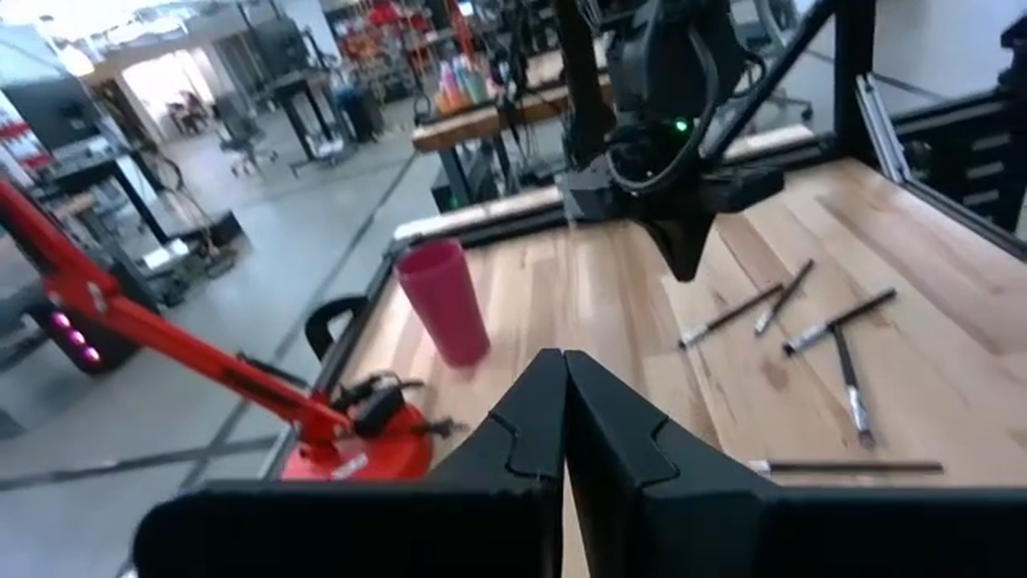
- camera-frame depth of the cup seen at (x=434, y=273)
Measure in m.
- About 0.528 metres.
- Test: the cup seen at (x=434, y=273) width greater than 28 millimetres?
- Yep
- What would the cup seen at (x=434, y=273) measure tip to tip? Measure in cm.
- I'd say 14.3 centimetres.
